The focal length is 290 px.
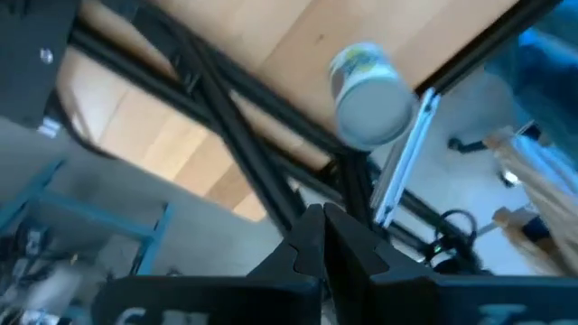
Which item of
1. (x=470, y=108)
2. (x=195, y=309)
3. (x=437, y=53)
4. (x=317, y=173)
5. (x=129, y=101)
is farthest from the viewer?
(x=470, y=108)

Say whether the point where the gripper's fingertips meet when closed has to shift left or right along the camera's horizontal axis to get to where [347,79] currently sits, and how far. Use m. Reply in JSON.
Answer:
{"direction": "right", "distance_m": 0.035}

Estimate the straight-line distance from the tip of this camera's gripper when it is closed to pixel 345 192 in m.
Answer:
0.210

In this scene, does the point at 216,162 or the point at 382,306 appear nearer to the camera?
the point at 382,306

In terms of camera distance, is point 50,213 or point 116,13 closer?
point 116,13

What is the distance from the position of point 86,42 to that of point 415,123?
1.067 ft

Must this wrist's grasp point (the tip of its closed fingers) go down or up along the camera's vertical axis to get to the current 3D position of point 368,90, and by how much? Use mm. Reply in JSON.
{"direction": "up", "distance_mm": 78}

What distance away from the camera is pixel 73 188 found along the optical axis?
1.365 meters

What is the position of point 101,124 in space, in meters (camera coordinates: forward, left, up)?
(0.339, 0.223, 0.049)

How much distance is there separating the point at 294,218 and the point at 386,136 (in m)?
0.111

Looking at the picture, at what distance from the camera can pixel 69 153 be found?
1.227 meters

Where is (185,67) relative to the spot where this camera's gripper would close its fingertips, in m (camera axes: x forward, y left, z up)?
(0.124, 0.095, 0.098)

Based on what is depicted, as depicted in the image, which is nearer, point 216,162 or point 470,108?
point 216,162

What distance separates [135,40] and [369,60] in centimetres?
22.0

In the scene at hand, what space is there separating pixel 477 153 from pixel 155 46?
5.268 ft

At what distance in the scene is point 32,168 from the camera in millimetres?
1278

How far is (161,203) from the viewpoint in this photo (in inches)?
57.02

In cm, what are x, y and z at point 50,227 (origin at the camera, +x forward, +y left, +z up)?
(143.7, 120.2, -31.0)

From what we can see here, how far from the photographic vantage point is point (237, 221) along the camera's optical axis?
61.40 inches

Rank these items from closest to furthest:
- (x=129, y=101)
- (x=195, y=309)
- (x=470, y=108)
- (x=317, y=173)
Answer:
(x=195, y=309) < (x=129, y=101) < (x=317, y=173) < (x=470, y=108)

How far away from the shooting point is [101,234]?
148.9cm

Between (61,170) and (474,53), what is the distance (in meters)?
1.575

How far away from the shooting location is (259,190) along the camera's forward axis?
0.221 meters

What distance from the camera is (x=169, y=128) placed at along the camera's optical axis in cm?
34.5

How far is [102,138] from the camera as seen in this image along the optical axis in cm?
35.3

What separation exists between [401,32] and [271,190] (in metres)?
0.197

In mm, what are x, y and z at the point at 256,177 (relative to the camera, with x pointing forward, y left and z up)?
(221, 26, -9)
